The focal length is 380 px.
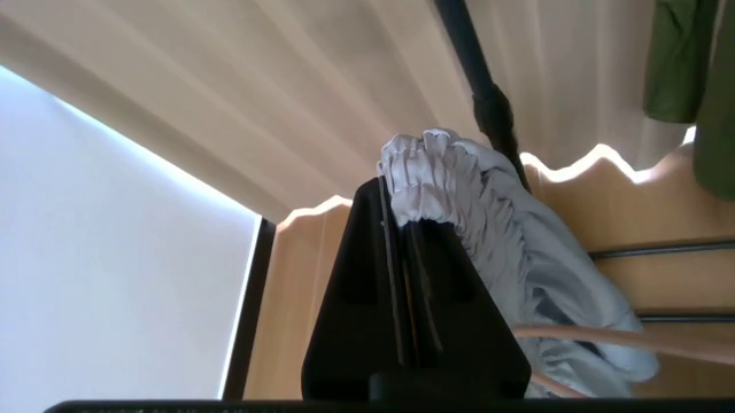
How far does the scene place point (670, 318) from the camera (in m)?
0.876

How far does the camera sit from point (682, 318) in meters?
0.862

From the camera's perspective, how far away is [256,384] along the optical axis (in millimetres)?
1423
